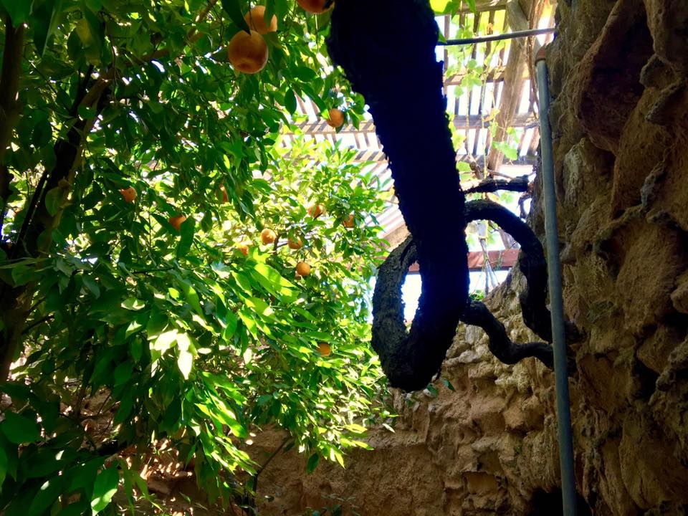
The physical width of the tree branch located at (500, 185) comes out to 0.05 meters.
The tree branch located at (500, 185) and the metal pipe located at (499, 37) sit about 0.82 meters from each other.
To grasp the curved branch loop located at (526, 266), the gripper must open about 0.12 meters.
